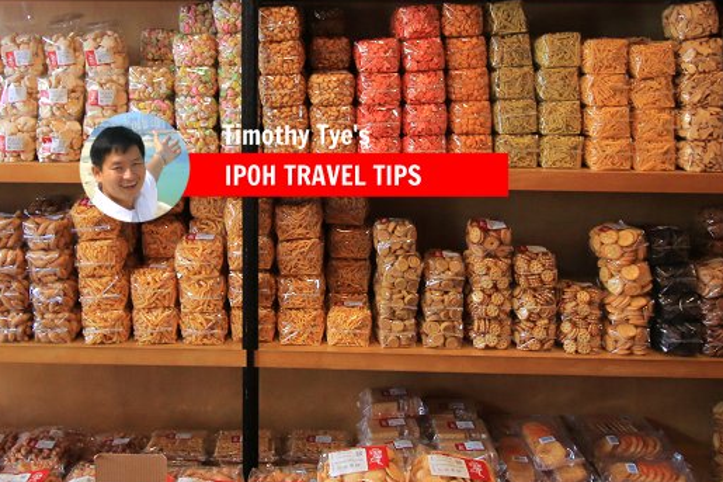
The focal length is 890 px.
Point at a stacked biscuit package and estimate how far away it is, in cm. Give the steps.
Position in the image: (698, 86)
Edge pixels: (692, 3), (705, 170)
Size in the image = √((705 − 692)² + (170 − 3)²) = 168 px
True size ≈ 32.8 cm
Distance from the camera = focal length × true size / size in the image = 890 × 32.8 / 168 = 173.8 cm
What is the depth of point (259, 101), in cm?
178.7
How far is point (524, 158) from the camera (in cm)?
178.3
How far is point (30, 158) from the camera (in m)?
1.848
